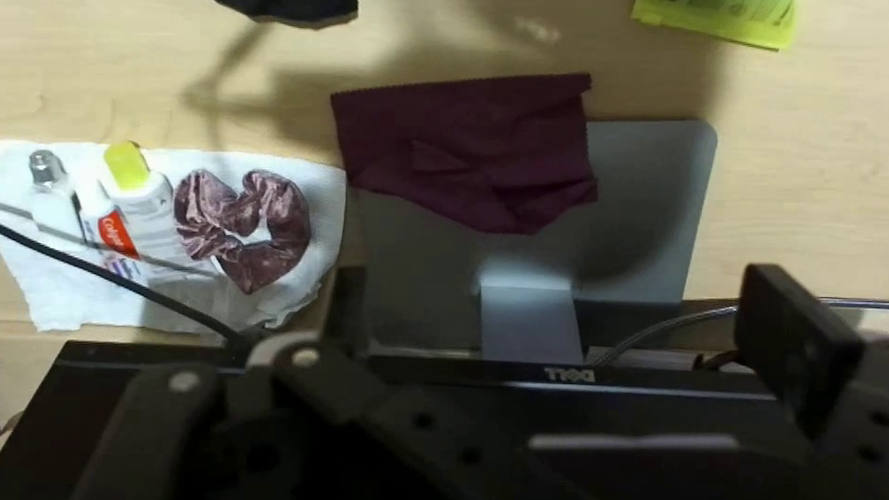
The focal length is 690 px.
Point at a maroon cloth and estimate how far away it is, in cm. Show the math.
Position in the image: (467, 146)
Edge pixels: (345, 166), (586, 151)
Span in the image = sqrt((586 - 345)**2 + (166 - 151)**2) = 241 px
Physical span ~ 16.5 cm
Depth = focal length * physical span / span in the image = 690 * 16.5 / 241 = 47.2 cm
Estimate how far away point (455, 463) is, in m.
0.084
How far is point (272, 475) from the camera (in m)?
0.115
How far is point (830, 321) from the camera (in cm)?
13.0
